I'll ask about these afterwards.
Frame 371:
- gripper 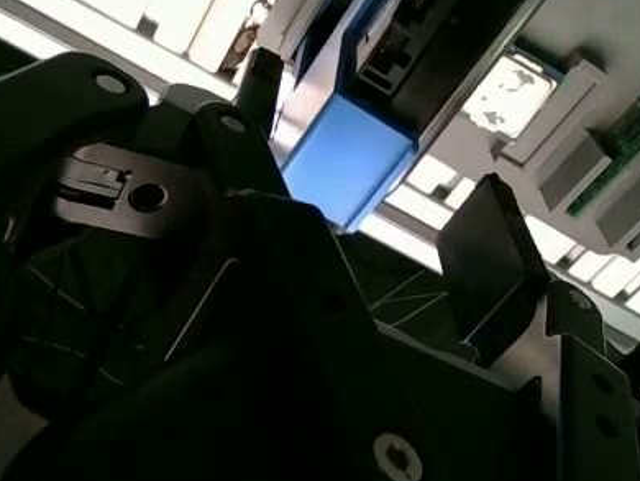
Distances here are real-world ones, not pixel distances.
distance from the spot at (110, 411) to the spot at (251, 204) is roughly 0.035 m
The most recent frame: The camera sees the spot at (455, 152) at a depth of 0.296 m.
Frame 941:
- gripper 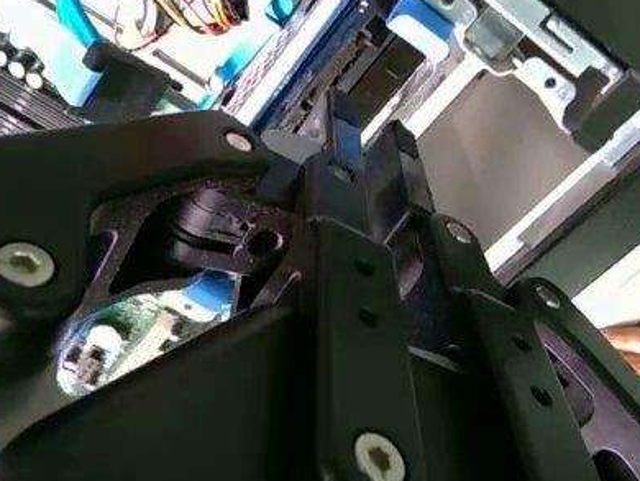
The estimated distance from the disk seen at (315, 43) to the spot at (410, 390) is 0.120 m.
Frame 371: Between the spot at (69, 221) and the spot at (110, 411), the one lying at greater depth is the spot at (69, 221).
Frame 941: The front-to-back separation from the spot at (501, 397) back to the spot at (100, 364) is 0.341 m.
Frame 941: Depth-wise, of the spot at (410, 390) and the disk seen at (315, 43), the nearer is the spot at (410, 390).
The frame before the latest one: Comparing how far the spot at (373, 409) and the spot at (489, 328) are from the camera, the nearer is the spot at (373, 409).
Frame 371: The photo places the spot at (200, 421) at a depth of 0.070 m.
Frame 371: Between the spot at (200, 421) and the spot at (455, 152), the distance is 0.246 m.
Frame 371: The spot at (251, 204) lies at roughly 0.090 m from the camera.
